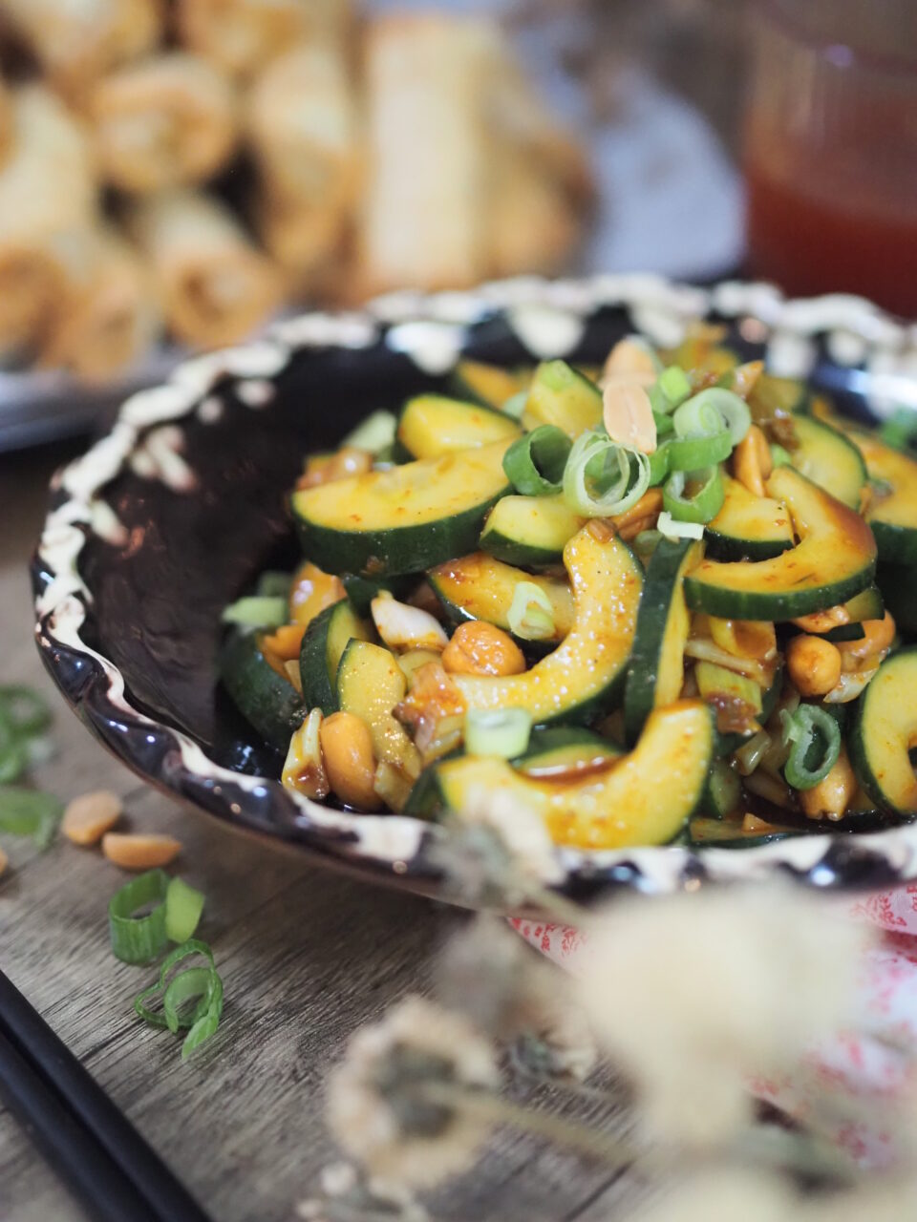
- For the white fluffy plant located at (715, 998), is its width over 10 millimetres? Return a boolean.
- true
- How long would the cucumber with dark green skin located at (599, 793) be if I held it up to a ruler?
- Estimated 42 millimetres.
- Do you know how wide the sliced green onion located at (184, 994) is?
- About 13 millimetres.
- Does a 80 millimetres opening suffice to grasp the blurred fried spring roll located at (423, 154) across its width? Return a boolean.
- true
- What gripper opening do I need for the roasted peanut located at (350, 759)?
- Probably around 7 millimetres.
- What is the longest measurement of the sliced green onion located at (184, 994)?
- Best guess, 19 millimetres.
